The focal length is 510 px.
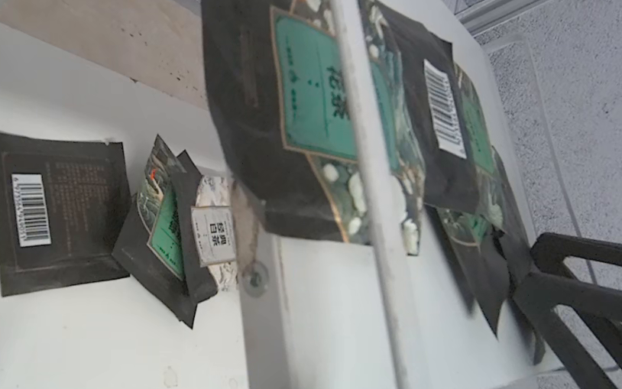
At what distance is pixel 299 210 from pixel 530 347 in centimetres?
18.8

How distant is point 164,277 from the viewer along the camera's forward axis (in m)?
0.297

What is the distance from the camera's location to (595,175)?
2.649ft

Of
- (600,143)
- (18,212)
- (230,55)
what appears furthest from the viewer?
(600,143)

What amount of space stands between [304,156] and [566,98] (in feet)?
2.619

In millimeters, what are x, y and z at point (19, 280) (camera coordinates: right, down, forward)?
(-141, 40, 224)

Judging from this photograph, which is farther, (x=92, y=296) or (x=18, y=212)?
(x=92, y=296)

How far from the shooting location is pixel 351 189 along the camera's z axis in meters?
0.136

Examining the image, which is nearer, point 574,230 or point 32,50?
point 32,50

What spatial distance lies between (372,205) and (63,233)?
20.0 cm

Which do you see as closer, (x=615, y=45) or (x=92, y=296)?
(x=92, y=296)

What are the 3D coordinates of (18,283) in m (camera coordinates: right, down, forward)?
(-0.141, 0.041, 0.223)

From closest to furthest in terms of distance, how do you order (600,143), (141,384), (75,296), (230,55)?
1. (230,55)
2. (75,296)
3. (141,384)
4. (600,143)

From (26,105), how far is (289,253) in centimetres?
20.7

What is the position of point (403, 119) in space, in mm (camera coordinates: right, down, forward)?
(29, -24, 188)

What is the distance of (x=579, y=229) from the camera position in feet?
2.653

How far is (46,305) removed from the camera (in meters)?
0.236

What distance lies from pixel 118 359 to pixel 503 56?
0.785 metres

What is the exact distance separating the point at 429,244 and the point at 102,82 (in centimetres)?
21.7

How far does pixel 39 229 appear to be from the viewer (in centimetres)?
23.7

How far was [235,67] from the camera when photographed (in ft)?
0.387

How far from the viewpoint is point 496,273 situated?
0.236 meters

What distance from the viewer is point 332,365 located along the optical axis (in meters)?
0.120
